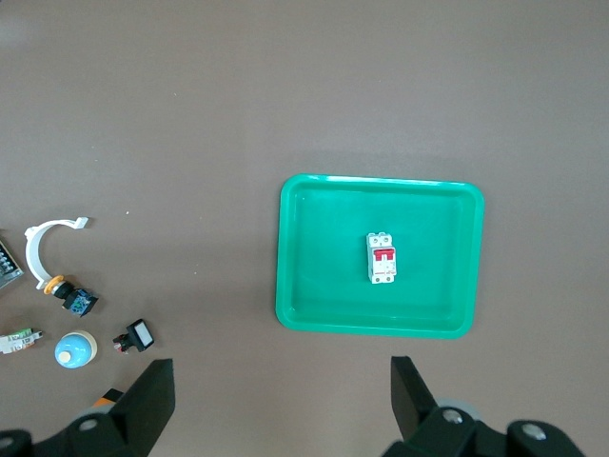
the white-grey circuit breaker block located at 381,259 left-right offset from the jaws = 5 inches to the right
the white-grey circuit breaker block located at 381,259 forward separation from the gripper tips along the tool axis = 16 inches
